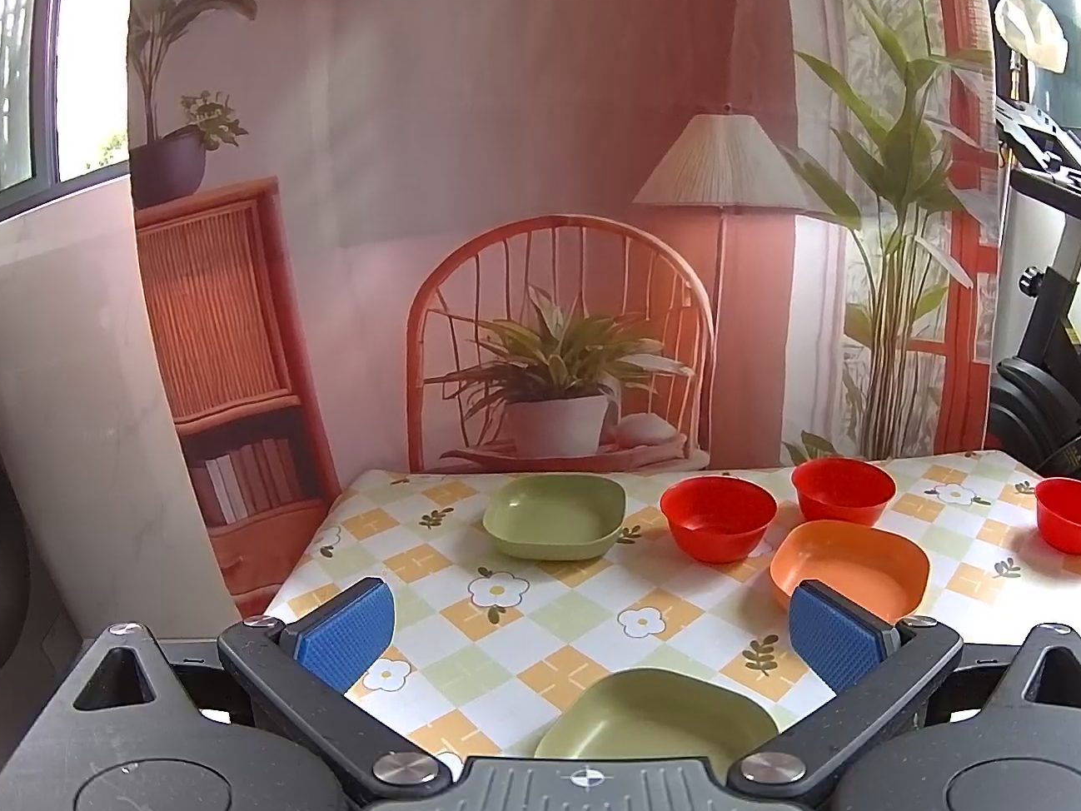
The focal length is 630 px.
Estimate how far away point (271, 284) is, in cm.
70.9
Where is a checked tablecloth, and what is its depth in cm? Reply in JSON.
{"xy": [518, 624], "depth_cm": 54.4}
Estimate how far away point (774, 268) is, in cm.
82.4
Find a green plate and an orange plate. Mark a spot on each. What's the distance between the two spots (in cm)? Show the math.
Green plate: at (555, 514), depth ≈ 71.2 cm
Orange plate: at (851, 568), depth ≈ 58.4 cm
Difference in the image plane ≈ 30.7 cm
Depth difference = 71.2 - 58.4 = 12.8 cm
Straight-line distance = √(difference in the image plane² + depth difference²) = √(30.7² + 12.8²) = 33.3 cm
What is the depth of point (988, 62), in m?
0.72
